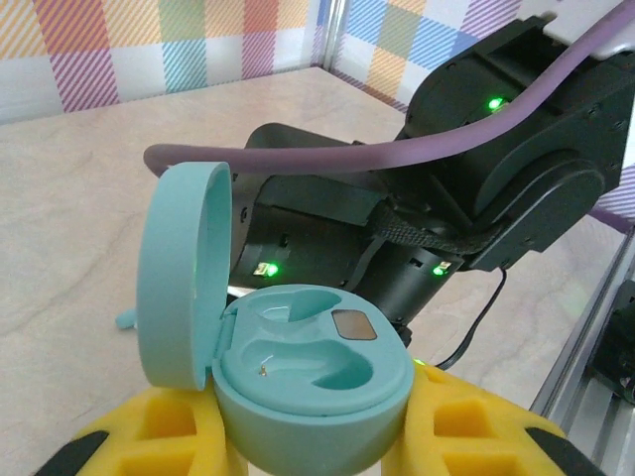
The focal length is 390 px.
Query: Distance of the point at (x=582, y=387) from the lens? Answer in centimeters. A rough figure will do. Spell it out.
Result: thirty-nine centimetres
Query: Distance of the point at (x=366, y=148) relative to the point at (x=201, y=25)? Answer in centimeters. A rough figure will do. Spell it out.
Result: seventy-one centimetres
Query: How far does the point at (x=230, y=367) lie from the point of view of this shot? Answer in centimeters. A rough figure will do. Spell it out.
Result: seven centimetres
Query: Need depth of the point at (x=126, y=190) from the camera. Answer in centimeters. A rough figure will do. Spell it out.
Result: forty-eight centimetres
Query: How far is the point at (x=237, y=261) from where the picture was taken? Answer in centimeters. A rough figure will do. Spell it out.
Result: fourteen centimetres
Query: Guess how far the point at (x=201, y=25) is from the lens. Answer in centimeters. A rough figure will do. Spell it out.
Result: sixty-nine centimetres
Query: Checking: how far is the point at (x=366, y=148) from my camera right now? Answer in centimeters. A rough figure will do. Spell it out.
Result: twelve centimetres
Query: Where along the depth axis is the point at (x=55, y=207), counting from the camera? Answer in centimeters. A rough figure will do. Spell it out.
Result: forty-four centimetres
